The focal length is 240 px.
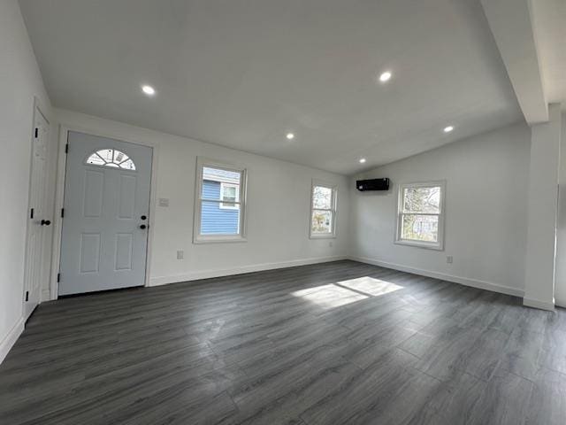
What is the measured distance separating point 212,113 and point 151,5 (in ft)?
4.78

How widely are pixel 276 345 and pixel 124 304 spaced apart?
2.00 meters

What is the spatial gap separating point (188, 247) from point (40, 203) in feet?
6.07

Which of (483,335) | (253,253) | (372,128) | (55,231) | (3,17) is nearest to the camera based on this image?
(3,17)

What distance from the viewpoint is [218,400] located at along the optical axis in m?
1.46

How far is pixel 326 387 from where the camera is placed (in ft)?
5.29

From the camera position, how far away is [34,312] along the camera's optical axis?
2.57m

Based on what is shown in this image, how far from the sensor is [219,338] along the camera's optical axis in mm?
2184

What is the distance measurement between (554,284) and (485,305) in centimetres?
107

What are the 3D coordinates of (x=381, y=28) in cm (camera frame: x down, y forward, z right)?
(-160, 211, 86)

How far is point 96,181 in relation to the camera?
3.17 metres

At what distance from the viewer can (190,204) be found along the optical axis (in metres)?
3.96

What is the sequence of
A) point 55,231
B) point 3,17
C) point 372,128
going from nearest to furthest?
point 3,17 < point 55,231 < point 372,128

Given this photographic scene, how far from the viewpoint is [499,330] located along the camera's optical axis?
2.58 metres

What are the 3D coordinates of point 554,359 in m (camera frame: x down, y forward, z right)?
(1.26, 2.07, 2.33)

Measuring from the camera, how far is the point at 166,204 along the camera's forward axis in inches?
146

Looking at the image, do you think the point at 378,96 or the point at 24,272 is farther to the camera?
the point at 378,96

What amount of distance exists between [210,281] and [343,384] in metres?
2.84

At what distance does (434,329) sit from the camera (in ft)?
8.27

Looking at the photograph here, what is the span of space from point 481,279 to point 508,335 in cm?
209

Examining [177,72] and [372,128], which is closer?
[177,72]

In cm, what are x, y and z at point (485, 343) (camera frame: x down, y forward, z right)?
(124, 229, 193)

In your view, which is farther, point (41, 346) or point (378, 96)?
point (378, 96)
